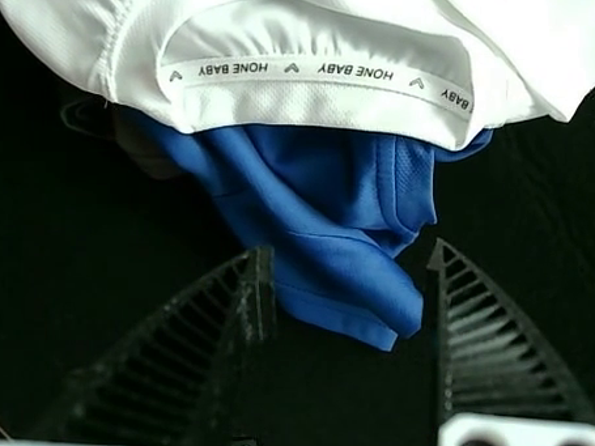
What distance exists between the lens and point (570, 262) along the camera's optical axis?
0.947ft

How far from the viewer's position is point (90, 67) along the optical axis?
0.178m

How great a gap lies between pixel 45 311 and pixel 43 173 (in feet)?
0.236

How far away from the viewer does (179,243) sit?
0.307m

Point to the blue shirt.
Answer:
(326, 205)

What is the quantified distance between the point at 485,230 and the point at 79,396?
0.241 metres

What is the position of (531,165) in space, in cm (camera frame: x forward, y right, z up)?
(28.5, 11.4, 2.8)

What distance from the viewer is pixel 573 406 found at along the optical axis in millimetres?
84

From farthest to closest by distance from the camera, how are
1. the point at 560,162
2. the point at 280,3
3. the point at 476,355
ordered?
1. the point at 560,162
2. the point at 280,3
3. the point at 476,355

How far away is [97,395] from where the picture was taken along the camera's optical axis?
3.45 inches

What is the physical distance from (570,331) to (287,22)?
214 mm

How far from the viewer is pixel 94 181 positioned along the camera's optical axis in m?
0.309

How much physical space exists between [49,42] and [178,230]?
14.2 cm

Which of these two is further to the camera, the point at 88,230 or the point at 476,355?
the point at 88,230

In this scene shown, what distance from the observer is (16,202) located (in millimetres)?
316

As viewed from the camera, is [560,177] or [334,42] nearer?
[334,42]

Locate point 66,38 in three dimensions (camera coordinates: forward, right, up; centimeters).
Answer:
(17.7, -6.8, 5.5)

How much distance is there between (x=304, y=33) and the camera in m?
0.174
